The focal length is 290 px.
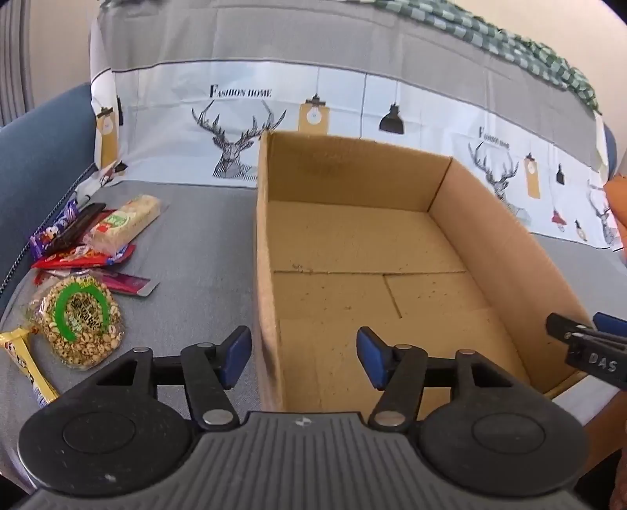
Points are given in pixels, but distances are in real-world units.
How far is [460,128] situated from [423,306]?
0.497 meters

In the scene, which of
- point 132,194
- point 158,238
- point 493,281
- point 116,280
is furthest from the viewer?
point 132,194

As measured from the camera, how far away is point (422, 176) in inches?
15.35

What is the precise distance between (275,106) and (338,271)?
384mm

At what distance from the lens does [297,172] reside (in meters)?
0.366

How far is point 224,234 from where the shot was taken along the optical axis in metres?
0.370

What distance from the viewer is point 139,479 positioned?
35 millimetres

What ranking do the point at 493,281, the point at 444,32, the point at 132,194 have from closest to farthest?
1. the point at 493,281
2. the point at 132,194
3. the point at 444,32

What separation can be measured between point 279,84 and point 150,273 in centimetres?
43.3

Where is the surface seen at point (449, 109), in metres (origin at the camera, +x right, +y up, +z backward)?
(0.328, 0.349, -0.542)

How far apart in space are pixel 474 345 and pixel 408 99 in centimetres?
51.4

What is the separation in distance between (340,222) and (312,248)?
70 millimetres

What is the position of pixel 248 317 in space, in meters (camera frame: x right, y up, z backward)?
(-0.058, -0.057, -0.289)

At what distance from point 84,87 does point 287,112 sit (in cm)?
44.2

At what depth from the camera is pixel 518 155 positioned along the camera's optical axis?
588 millimetres

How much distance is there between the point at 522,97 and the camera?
54.3cm

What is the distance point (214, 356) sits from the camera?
97 millimetres

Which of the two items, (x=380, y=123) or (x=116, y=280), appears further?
(x=380, y=123)

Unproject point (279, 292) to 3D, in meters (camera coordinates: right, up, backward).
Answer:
(-0.025, -0.029, -0.283)

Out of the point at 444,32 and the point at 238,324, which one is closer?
the point at 238,324

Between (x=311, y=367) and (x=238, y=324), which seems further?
(x=238, y=324)

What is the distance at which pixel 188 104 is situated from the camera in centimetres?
48.7

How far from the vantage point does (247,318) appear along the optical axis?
0.288 metres
